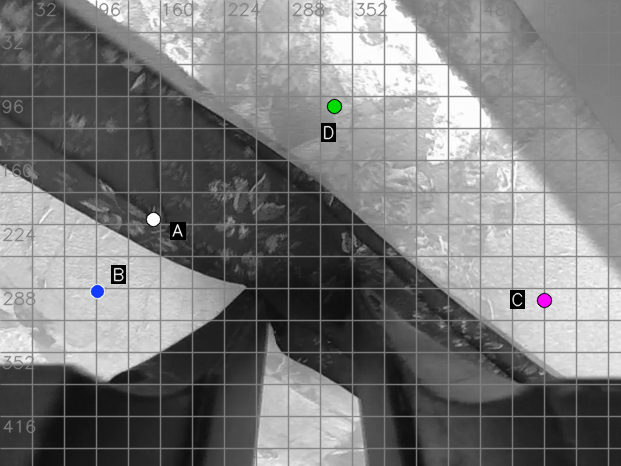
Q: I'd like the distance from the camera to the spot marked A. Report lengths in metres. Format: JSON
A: {"estimate_m": 0.130}
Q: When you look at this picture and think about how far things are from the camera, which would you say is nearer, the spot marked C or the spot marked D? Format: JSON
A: {"estimate": "spot marked D"}
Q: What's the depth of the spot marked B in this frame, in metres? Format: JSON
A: {"estimate_m": 0.149}
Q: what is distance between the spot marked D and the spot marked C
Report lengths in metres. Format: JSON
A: {"estimate_m": 0.104}
